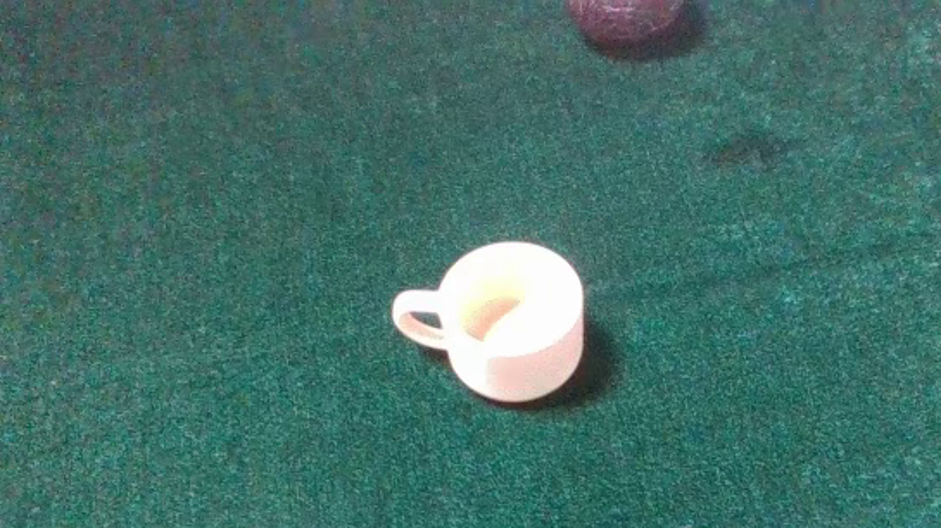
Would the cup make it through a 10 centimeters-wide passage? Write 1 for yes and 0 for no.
1

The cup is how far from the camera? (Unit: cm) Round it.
Depth: 44 centimeters.

